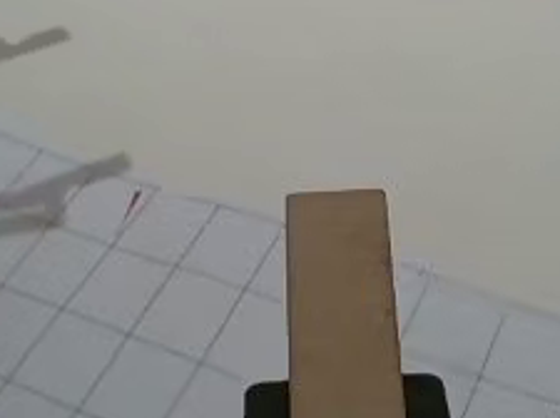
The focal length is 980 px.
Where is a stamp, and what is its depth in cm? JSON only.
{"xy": [344, 319], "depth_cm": 16.2}
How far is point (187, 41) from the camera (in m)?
0.358
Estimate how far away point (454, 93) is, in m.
0.335
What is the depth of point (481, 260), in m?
0.292
